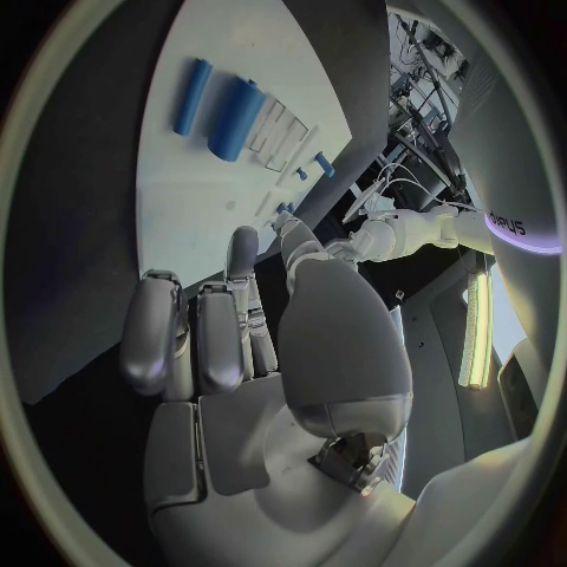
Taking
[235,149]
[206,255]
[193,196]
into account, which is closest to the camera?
[235,149]

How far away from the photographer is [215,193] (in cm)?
18.7

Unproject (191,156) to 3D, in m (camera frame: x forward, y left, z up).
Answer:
(0.123, 0.085, 0.099)

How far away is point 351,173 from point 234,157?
54.1 centimetres

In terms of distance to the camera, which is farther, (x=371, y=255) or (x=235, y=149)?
(x=371, y=255)

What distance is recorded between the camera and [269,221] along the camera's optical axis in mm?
365

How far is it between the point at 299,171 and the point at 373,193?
5.066 feet

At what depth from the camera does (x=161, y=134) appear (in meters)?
0.086

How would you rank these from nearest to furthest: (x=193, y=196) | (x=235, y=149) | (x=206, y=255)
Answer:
(x=235, y=149)
(x=193, y=196)
(x=206, y=255)

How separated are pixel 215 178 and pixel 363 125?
0.362m

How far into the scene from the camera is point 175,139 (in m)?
0.099

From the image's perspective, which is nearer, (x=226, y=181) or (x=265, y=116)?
(x=265, y=116)

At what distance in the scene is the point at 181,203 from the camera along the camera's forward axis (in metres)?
0.158

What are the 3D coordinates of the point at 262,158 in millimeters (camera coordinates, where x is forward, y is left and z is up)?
(178, 21, 126)

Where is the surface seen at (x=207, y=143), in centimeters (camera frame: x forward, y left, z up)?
(12.5, 7.1, 11.0)

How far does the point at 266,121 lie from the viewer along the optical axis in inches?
5.38

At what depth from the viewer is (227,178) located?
0.183 m

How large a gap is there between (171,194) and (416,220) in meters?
0.537

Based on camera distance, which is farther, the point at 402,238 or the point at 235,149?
the point at 402,238

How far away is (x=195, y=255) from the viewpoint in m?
0.260

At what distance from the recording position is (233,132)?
0.109 m

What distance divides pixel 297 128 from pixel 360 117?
22.1cm

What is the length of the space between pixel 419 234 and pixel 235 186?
47.4cm
